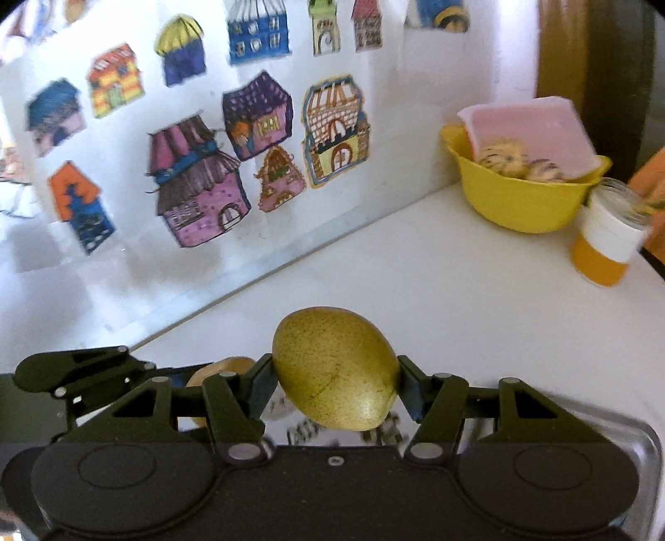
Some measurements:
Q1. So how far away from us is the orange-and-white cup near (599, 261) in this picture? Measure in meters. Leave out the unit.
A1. 0.248

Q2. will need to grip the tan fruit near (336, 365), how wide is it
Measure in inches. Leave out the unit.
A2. 2.0

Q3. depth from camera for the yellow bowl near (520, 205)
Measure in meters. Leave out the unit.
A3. 0.284

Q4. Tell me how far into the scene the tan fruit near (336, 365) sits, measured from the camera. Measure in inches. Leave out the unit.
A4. 4.3

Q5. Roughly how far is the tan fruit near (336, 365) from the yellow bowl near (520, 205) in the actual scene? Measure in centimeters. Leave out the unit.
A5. 28.9

